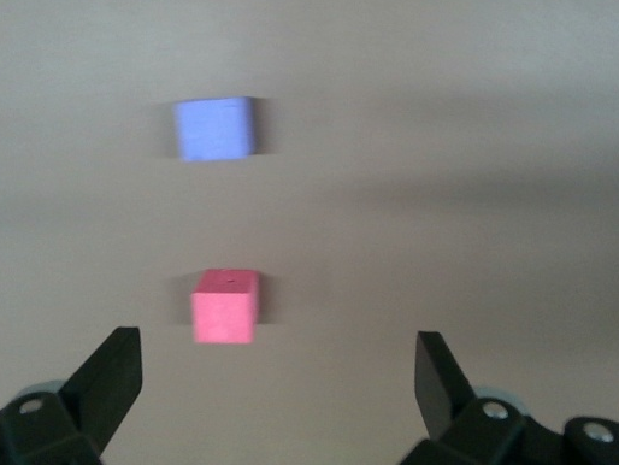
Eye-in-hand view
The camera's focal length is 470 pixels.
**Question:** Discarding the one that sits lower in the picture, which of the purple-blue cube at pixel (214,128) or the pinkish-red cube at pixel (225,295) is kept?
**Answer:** the purple-blue cube

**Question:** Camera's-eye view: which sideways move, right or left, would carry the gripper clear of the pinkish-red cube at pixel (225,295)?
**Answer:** right

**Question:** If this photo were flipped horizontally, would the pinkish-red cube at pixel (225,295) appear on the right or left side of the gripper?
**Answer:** right

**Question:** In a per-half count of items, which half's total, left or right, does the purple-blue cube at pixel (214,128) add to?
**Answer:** left

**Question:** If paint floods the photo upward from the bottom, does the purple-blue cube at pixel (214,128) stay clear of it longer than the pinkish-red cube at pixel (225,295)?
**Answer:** yes

